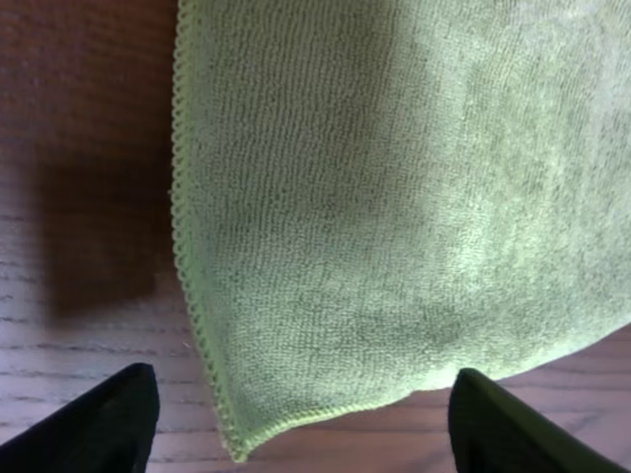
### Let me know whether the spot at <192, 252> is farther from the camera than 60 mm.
yes

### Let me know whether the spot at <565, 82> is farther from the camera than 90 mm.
yes

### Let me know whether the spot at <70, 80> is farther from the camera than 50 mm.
yes

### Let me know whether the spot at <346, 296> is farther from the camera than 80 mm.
yes

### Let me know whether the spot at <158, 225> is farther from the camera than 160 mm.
no

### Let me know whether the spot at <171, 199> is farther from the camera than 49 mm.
yes

